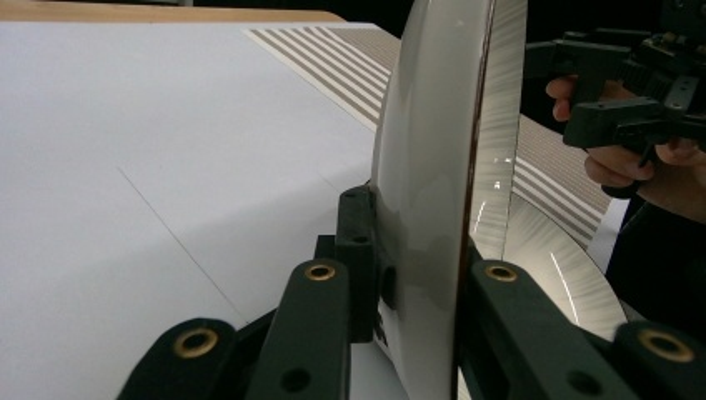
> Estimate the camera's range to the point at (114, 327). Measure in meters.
0.192
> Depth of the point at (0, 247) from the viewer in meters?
0.179
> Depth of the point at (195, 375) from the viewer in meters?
0.050
